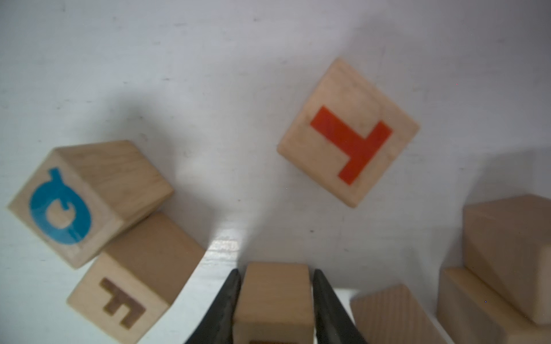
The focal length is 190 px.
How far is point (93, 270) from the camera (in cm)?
6.8
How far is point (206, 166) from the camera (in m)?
0.088
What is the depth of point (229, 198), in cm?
9.2
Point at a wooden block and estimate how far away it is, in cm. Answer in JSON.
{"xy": [96, 187], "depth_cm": 6.3}
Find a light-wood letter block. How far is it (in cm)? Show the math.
Pixel: (131, 285)
Opposite edges: (104, 250), (173, 302)
Span in pixels = sqrt((173 - 104)**2 + (302 - 250)**2) = 86 px
Real span ~ 2.9 cm
Depth = focal length * real span / span in pixels = 190 * 2.9 / 86 = 6.4 cm
